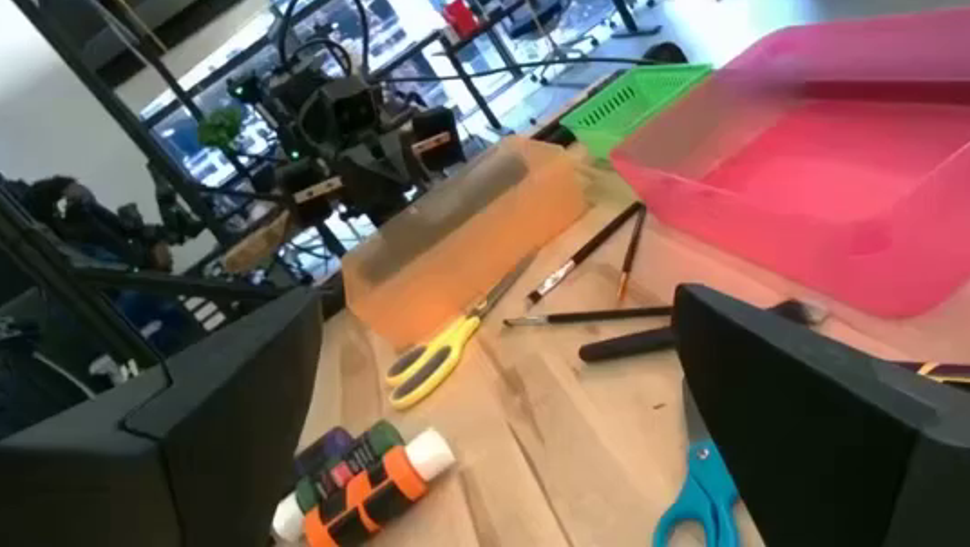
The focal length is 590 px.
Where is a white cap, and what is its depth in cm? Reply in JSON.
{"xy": [427, 450], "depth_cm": 37.1}
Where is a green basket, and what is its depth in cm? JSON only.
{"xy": [648, 87], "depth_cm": 66.7}
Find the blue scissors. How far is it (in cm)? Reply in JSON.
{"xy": [708, 493], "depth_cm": 25.8}
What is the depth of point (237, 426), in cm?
7.3
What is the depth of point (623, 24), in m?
4.726
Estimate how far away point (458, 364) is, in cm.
48.3
